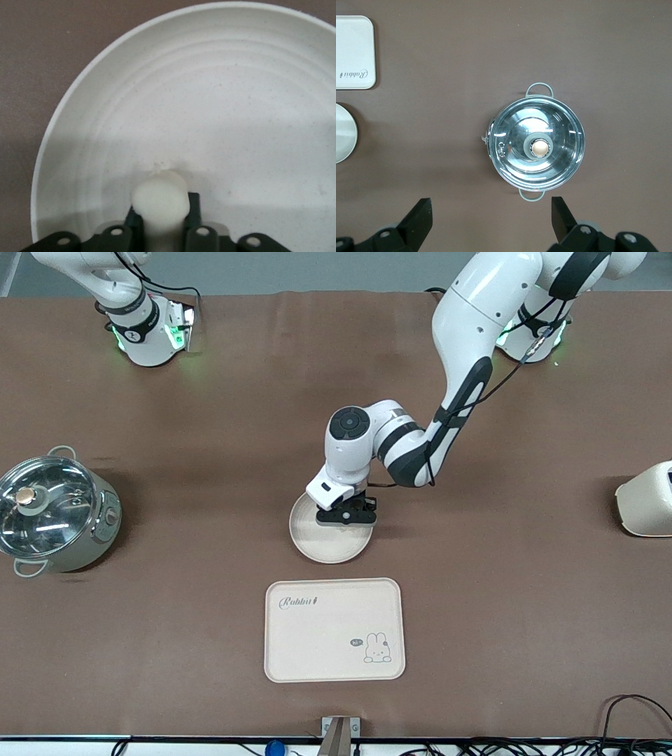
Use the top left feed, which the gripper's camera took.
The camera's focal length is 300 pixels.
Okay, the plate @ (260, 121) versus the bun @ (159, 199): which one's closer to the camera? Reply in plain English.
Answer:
Between the plate @ (260, 121) and the bun @ (159, 199), the one that comes first in depth is the bun.
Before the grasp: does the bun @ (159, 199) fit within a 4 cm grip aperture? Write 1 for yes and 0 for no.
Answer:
1
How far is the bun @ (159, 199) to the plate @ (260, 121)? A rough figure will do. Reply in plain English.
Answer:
The distance of the bun @ (159, 199) from the plate @ (260, 121) is about 7 cm.
